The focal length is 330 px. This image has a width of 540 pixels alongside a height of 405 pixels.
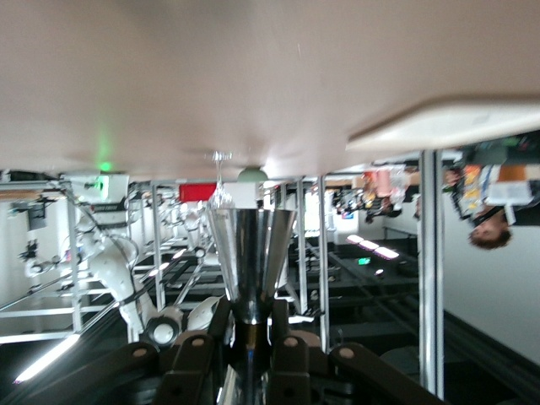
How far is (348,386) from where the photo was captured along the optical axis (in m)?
0.103

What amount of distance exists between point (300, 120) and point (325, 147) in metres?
0.311

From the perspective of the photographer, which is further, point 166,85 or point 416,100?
point 416,100

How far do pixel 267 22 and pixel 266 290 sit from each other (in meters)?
0.145

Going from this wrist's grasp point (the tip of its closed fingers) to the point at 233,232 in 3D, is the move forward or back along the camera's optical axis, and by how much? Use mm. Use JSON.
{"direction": "back", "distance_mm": 33}

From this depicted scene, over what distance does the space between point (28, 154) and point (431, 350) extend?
1.041m

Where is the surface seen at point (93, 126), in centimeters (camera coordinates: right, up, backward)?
(-23.5, 10.4, -42.6)

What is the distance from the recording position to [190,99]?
1.054ft

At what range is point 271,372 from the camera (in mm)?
95

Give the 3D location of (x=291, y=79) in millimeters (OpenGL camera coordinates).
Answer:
(16, 107, -276)

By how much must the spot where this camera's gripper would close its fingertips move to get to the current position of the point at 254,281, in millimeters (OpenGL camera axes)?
(3, 31, 30)

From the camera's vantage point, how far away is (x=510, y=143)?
0.664 metres

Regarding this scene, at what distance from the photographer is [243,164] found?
1149mm

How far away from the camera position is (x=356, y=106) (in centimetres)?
37.7

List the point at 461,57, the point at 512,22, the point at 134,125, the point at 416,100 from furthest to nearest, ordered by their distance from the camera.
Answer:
the point at 134,125 → the point at 416,100 → the point at 461,57 → the point at 512,22

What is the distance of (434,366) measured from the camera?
33.11 inches

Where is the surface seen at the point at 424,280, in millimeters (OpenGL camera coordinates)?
(387, -190, -828)

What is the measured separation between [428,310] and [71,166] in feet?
3.461

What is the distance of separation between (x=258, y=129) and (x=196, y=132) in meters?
0.095

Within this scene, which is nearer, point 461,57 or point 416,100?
point 461,57

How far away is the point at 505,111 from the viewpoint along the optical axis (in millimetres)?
382

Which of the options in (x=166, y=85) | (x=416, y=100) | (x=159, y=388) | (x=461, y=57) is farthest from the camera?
(x=416, y=100)

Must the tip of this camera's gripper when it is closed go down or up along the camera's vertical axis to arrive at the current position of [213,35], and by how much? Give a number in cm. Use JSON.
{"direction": "up", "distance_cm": 16.4}

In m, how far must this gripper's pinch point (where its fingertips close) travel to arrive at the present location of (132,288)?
1.172

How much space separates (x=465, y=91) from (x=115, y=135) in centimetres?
46.3

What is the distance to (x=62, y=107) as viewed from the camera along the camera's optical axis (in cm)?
33.1

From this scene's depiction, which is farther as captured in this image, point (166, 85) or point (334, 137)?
point (334, 137)
